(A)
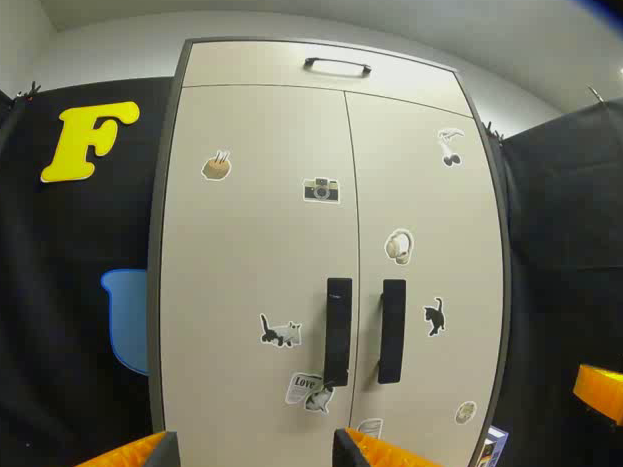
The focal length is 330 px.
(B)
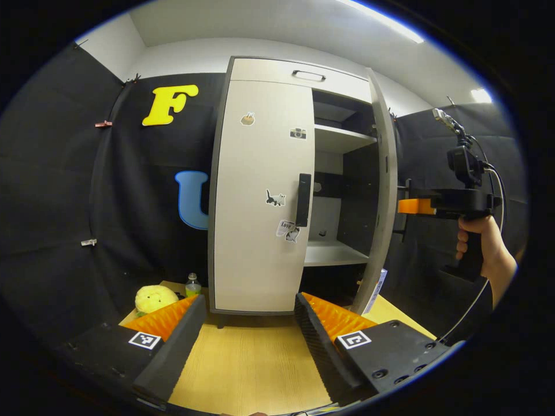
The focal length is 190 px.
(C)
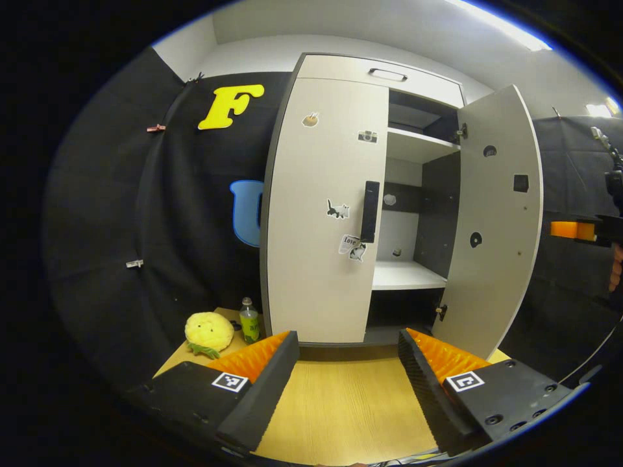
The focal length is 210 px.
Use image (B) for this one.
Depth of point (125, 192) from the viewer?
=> 71.9 cm.
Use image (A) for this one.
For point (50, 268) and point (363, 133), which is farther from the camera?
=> Point (50, 268).
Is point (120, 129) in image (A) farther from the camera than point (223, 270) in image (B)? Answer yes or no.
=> Yes.
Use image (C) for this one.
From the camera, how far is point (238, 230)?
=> 86.5 cm.
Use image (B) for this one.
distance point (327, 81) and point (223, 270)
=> 76.6 cm.
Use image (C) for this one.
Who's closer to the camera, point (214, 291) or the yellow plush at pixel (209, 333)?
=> The yellow plush at pixel (209, 333).
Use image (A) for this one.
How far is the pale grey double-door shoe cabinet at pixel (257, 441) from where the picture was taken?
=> 33.2 cm.
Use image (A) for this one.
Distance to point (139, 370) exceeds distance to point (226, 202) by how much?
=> 24.7 cm.
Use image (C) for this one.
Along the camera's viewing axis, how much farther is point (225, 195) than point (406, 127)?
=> 19.6 cm.
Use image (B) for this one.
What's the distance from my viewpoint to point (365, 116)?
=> 55.6 cm.
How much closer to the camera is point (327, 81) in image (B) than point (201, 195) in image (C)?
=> 36.5 cm.
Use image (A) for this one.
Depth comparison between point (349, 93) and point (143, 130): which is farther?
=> Point (143, 130).
